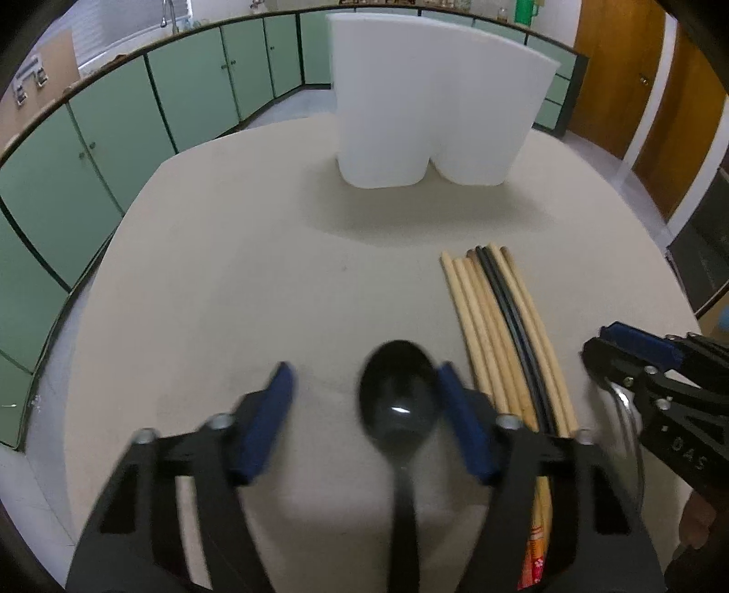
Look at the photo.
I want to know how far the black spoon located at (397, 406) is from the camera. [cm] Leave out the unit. 11
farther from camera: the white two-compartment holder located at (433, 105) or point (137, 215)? point (137, 215)
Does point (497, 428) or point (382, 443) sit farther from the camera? point (382, 443)
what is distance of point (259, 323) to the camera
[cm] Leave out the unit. 13
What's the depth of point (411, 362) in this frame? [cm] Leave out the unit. 12
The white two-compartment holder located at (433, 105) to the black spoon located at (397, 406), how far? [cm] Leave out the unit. 15
